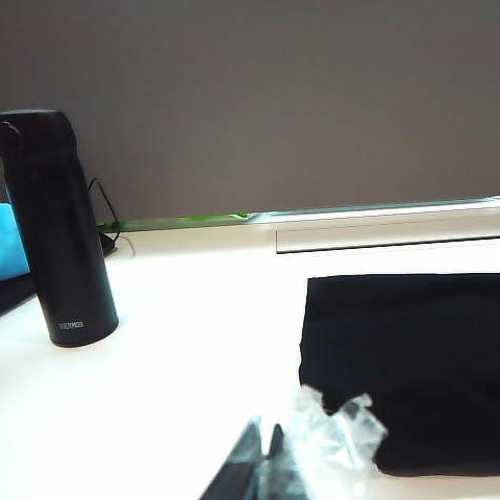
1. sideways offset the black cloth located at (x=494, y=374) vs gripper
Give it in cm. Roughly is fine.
right by 15
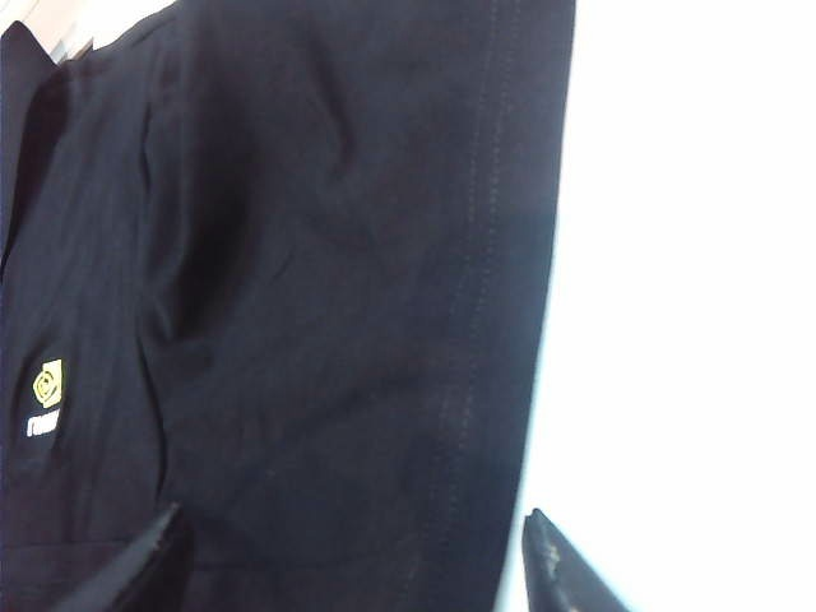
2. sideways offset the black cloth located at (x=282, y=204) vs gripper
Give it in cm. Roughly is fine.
left by 3
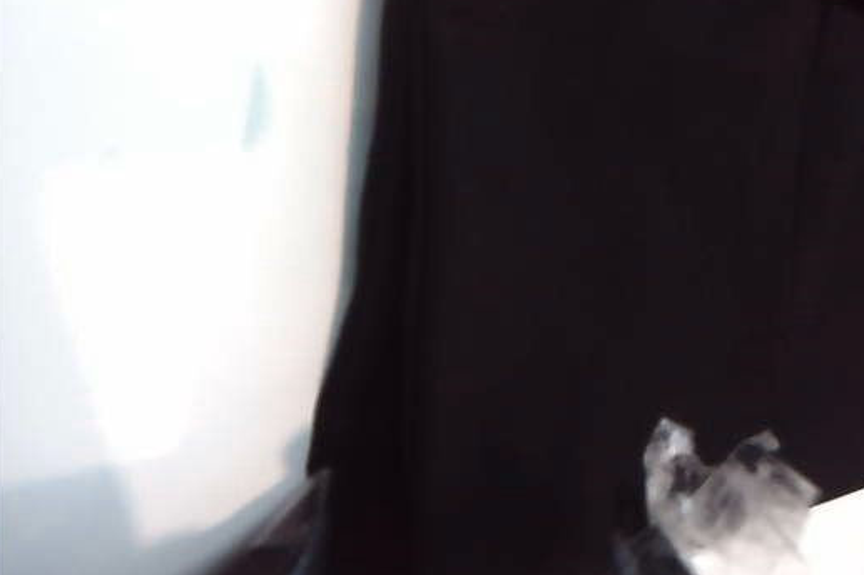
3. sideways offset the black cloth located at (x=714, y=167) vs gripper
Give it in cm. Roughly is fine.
right by 5
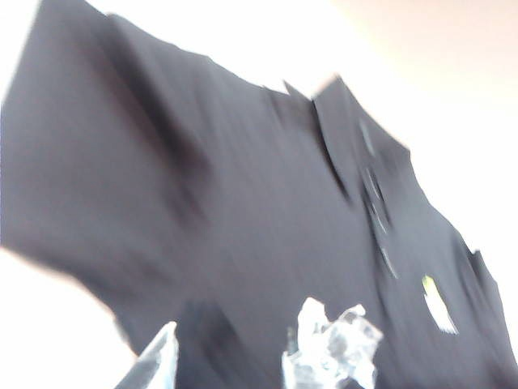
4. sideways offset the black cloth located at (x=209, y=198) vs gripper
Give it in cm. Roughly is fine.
left by 3
